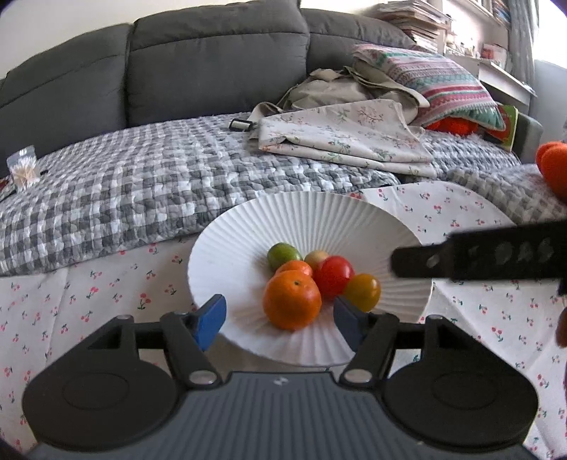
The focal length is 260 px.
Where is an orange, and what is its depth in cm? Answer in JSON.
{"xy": [292, 300], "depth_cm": 17.4}
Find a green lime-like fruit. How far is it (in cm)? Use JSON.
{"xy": [280, 253], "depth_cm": 24.6}
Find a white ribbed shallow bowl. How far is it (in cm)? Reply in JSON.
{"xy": [227, 261], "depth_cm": 24.2}
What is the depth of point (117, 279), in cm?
25.0
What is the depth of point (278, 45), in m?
0.667
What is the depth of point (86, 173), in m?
0.327
